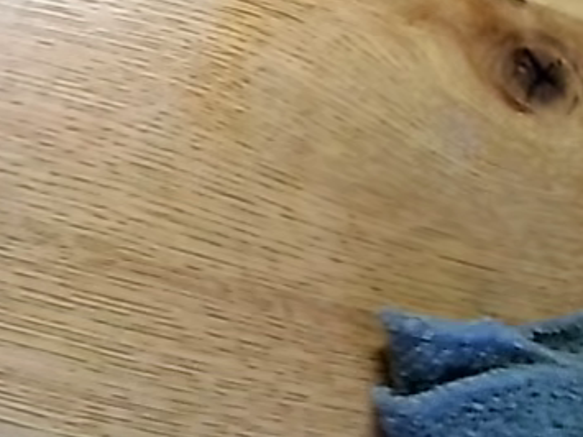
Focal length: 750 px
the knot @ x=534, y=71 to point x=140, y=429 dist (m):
0.107
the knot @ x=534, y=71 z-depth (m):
0.151
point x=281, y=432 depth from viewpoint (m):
0.118
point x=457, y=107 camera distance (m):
0.143
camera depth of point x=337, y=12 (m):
0.142
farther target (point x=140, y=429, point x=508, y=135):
point x=508, y=135
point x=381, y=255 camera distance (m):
0.130
